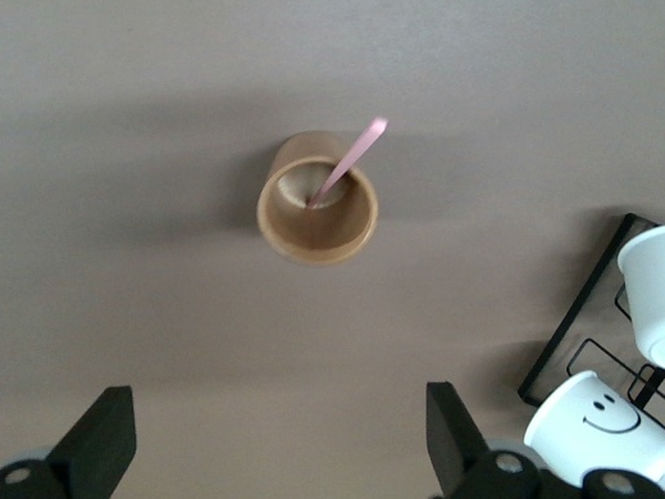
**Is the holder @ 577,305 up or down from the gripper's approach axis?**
down

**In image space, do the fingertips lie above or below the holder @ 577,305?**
below

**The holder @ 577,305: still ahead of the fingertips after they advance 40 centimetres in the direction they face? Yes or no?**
no

